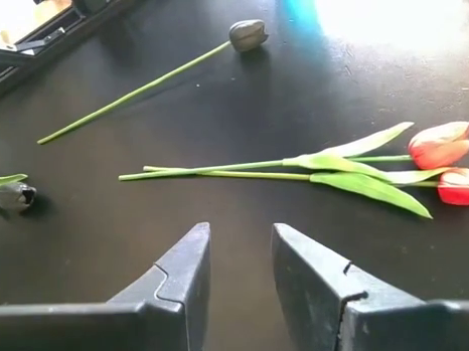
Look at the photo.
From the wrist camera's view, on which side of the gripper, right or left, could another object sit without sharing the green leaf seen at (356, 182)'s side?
Left.
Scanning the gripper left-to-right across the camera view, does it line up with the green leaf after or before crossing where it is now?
After.
